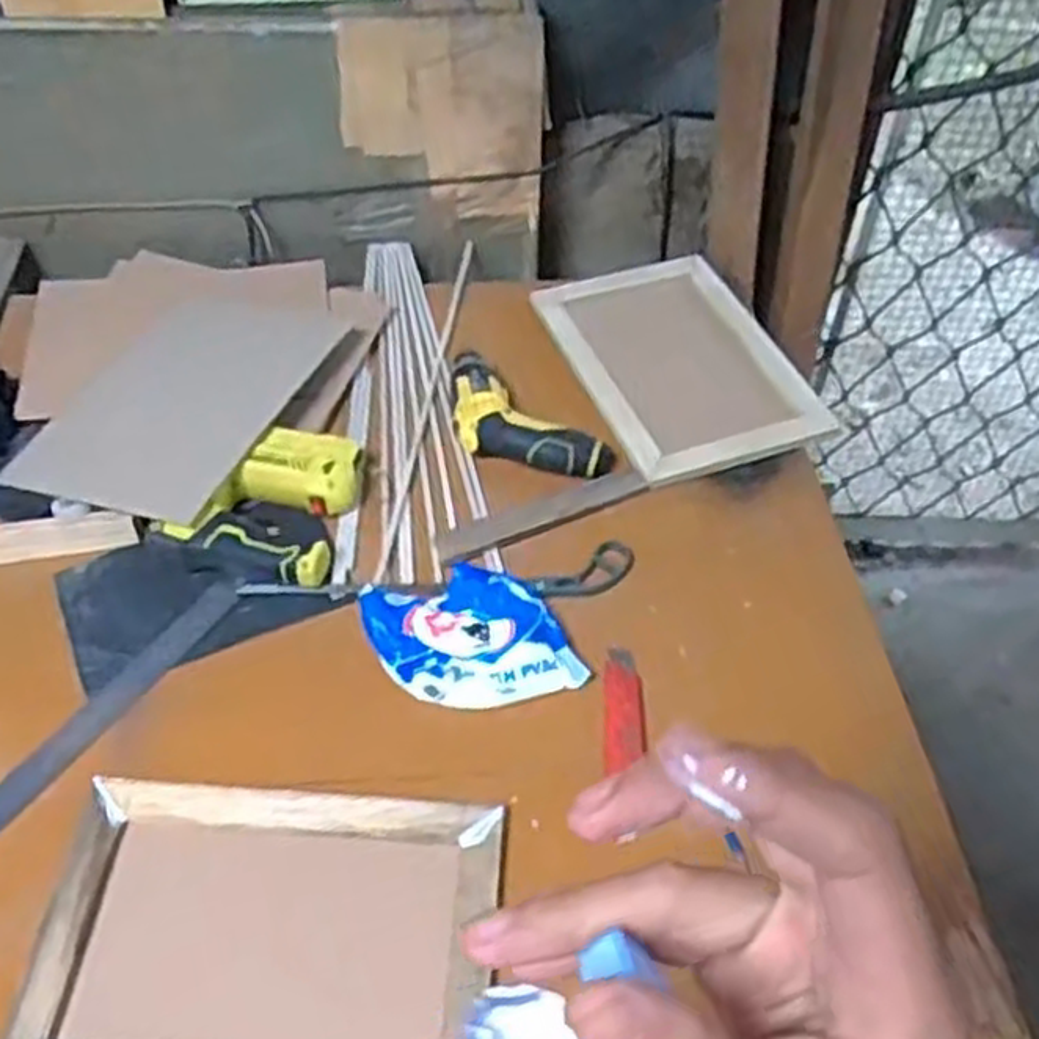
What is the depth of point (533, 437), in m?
0.977
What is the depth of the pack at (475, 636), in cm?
84.8
